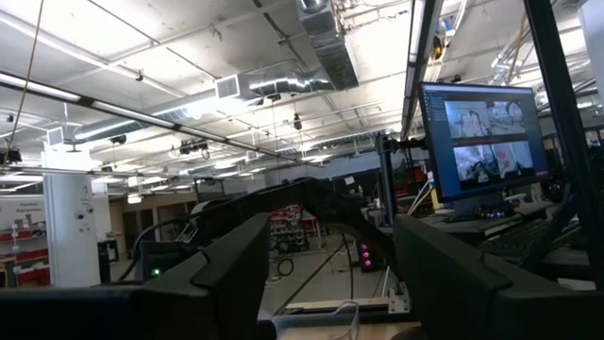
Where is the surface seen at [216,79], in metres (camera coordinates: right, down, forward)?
(-0.953, -1.007, 3.304)

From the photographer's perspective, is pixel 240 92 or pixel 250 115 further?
pixel 250 115

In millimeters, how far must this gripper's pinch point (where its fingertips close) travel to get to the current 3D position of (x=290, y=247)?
4155

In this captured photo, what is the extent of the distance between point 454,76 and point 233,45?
2.760 meters

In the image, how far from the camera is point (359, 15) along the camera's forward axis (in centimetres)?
266.4

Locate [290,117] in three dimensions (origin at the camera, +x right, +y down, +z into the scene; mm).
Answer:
(-212, -818, 4540)

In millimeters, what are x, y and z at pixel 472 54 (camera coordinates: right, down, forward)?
(1911, -1348, 3449)

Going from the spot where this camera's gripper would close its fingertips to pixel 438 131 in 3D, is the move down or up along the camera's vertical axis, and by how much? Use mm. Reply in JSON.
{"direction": "up", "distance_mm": 121}

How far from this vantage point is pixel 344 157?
15.134 feet

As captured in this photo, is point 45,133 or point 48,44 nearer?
point 48,44

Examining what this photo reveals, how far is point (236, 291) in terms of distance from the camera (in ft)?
0.233

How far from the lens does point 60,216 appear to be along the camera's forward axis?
11.751ft

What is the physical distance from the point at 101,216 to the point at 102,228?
161 millimetres

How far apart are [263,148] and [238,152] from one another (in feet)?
1.339

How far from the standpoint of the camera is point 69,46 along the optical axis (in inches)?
101.45

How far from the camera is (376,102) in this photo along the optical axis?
14.535 ft

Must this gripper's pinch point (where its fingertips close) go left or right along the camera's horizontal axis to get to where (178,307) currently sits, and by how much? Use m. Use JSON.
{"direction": "left", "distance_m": 0.029}

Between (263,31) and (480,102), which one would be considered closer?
(480,102)

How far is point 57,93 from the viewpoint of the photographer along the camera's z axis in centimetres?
252.3

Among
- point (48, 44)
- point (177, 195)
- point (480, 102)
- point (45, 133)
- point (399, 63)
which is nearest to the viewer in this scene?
point (480, 102)

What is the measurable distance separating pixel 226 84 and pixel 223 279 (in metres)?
3.386

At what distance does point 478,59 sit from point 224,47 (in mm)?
2884

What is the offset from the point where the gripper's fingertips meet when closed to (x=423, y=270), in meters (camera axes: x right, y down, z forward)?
(0.023, 0.008, -0.026)

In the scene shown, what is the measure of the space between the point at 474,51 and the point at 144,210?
4.911 metres

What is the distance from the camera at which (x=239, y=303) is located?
0.242 ft

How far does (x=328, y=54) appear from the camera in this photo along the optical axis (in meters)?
2.688

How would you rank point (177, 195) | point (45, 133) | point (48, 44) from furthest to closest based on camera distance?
point (177, 195), point (45, 133), point (48, 44)
